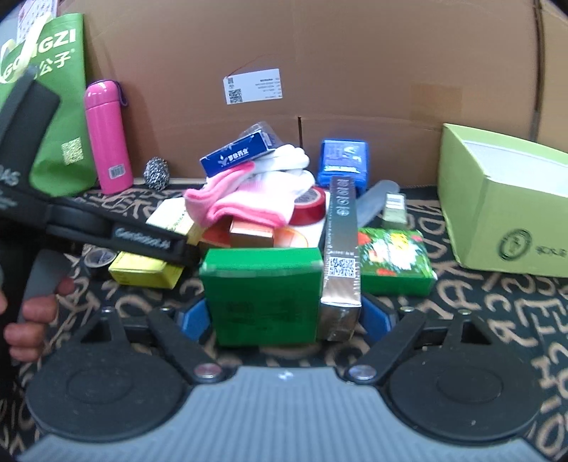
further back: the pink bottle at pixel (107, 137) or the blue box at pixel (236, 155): pink bottle
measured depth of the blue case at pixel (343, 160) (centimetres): 27.6
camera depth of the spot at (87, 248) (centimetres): 25.4
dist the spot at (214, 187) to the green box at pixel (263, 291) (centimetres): 11.1
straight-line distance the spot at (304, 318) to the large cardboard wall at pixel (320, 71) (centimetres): 27.9
